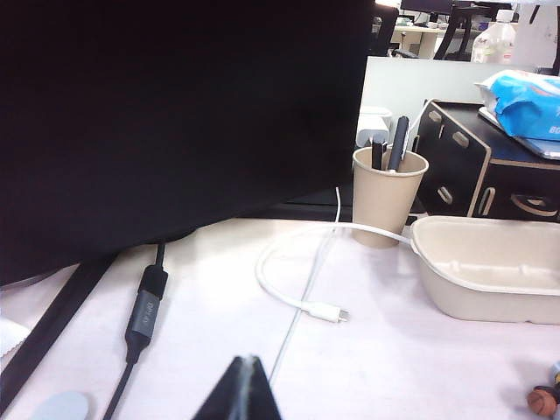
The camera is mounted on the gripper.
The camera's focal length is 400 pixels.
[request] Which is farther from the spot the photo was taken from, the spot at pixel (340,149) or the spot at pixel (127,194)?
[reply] spot at pixel (340,149)
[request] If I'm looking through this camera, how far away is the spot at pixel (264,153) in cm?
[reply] 36.0
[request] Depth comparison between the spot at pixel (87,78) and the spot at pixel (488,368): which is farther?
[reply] spot at pixel (488,368)
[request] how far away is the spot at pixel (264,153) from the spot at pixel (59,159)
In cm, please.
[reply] 16.3
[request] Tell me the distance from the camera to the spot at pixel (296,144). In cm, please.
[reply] 37.6
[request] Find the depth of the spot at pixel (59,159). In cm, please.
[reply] 26.5
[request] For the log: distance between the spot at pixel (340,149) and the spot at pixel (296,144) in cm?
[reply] 6.0
